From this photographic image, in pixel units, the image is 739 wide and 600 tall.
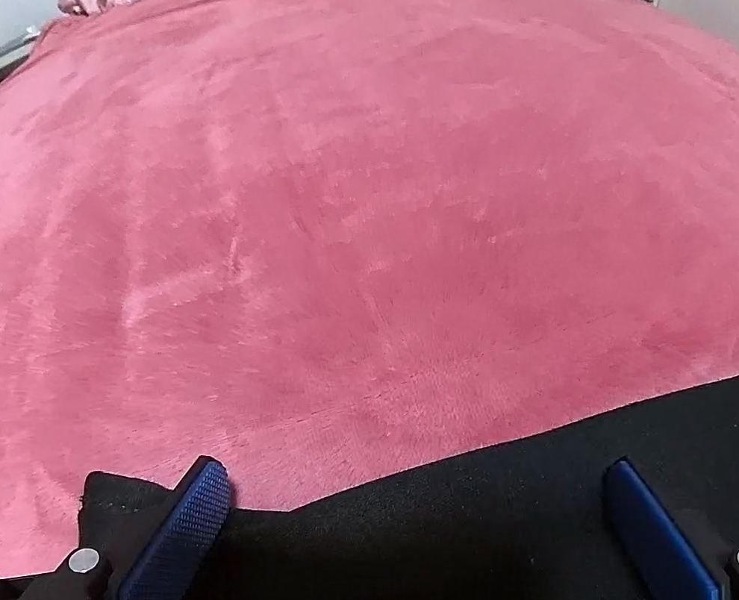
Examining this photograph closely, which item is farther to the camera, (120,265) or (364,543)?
(120,265)

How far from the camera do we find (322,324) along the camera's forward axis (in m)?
0.149

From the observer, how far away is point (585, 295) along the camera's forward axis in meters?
0.155

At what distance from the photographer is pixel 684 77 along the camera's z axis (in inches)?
13.60

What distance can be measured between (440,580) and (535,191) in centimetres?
16.4

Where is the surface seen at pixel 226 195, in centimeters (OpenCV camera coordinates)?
(-6.3, -4.6, 19.3)

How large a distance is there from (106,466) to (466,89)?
27.7 cm

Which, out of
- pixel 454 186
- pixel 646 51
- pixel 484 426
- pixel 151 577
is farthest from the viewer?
pixel 646 51

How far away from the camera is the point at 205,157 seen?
21.6 centimetres

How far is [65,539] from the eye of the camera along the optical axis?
0.327 ft

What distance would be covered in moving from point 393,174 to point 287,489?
0.465ft

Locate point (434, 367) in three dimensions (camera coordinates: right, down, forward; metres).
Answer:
(0.020, 0.020, 0.138)

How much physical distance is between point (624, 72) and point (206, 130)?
0.343m

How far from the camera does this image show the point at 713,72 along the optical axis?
0.390m

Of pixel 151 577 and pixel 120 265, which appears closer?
pixel 151 577

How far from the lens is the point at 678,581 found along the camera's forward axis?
0.062 m

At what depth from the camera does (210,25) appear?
41.8 centimetres
